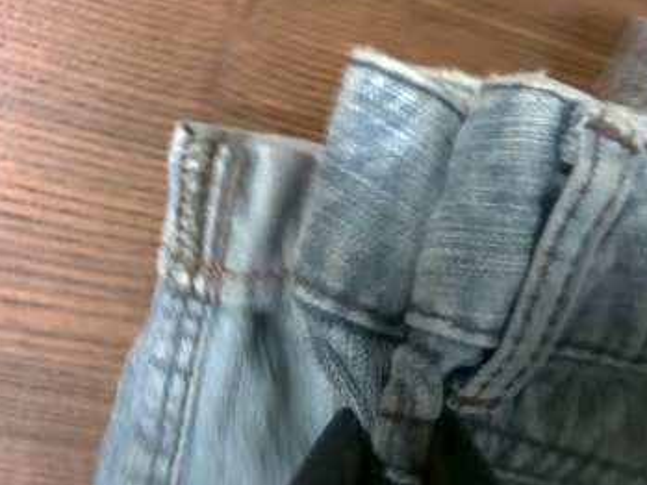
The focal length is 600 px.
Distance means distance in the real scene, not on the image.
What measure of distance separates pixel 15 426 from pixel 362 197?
0.09 metres

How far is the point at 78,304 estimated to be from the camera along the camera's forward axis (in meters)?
0.14

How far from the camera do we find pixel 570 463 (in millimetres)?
148

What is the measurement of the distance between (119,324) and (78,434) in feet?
0.08

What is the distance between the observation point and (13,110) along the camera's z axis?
0.14m

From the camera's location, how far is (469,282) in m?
0.13

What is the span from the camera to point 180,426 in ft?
0.46

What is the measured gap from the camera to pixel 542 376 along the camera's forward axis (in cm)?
14.6

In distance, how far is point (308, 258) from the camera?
0.13m

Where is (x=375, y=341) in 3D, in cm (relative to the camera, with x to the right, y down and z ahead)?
(1.1, 2.1, 12.9)

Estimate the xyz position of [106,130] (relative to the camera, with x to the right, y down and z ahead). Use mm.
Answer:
(-47, -25, 139)

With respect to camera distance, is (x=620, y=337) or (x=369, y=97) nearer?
(x=369, y=97)

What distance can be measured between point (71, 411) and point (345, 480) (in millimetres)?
91

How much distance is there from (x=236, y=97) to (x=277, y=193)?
2.5 cm

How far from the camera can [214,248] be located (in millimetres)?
141

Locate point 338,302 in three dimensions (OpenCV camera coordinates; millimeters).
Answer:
(4, 13, 132)

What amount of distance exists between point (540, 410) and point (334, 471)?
0.302 feet

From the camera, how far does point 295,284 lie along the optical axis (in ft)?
0.45
